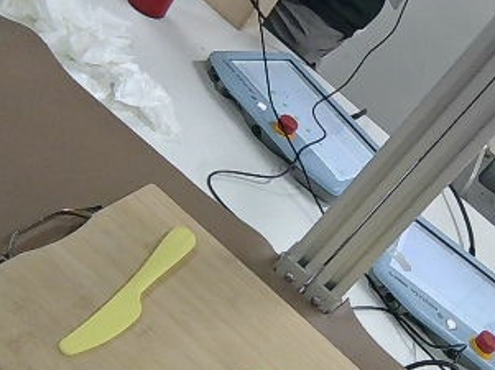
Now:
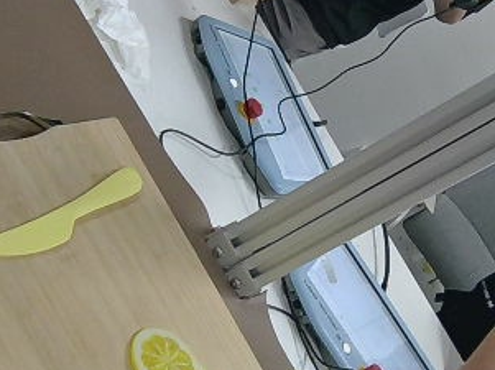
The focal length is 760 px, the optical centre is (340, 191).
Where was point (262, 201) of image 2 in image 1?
[323, 209]
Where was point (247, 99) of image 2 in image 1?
[279, 117]
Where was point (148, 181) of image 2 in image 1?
[201, 233]
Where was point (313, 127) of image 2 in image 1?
[353, 120]
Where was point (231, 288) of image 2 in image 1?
[312, 307]
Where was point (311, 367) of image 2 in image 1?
[422, 354]
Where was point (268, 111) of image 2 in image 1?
[304, 120]
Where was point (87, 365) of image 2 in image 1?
out of view
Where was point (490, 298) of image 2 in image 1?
out of view
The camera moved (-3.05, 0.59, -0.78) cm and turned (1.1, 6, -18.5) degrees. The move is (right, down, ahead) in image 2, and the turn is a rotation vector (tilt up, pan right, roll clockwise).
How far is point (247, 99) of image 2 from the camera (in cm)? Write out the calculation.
Same point in image 1: (279, 117)
Lens distortion: small
Corrected for the turn = (279, 117) rotated by (-1.1, -6, 18.5) degrees = (224, 102)
Parallax in x = 224 − 247 = -23 px
Pixels from centre = 224 − 340 = -116 px
Depth = (focal length × move right − pixels from centre × move ahead) / parallax = (760 × (-3.05) − (-116) × (-0.78)) / (-23) = (-2318 − 90.48) / (-23) = -2408.48 / (-23) = 104.7 cm
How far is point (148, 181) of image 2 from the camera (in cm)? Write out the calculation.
Same point in image 1: (201, 233)
Lens distortion: small
Corrected for the turn = (201, 233) rotated by (-1.1, -6, 18.5) degrees = (109, 188)
Parallax in x = 109 − 148 = -39 px
Pixels from centre = 109 − 340 = -231 px
Depth = (focal length × move right − pixels from centre × move ahead) / parallax = (760 × (-3.05) − (-231) × (-0.78)) / (-39) = (-2318 − 180.18) / (-39) = -2498.18 / (-39) = 64.1 cm
